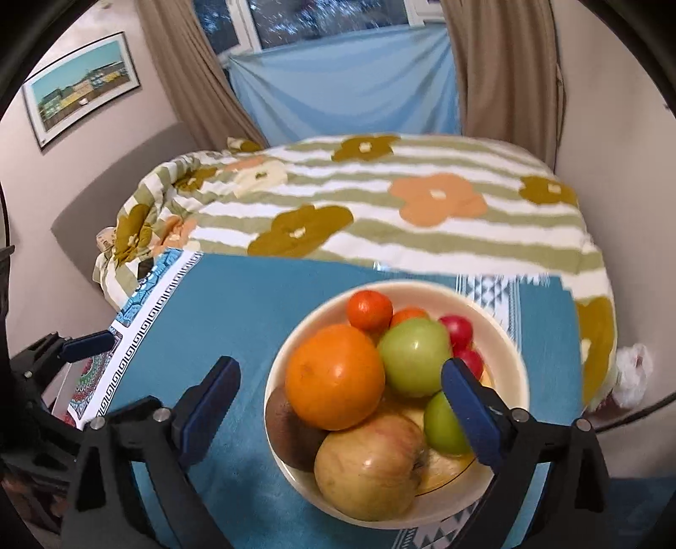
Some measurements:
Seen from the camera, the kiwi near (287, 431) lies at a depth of 14.2cm.
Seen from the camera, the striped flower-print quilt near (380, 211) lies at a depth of 66.1cm.
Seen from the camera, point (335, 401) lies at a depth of 11.8cm.
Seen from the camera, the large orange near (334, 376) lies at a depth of 12.1cm.
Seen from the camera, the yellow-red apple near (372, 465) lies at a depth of 10.6cm.
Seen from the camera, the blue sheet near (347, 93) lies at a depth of 111.4cm.
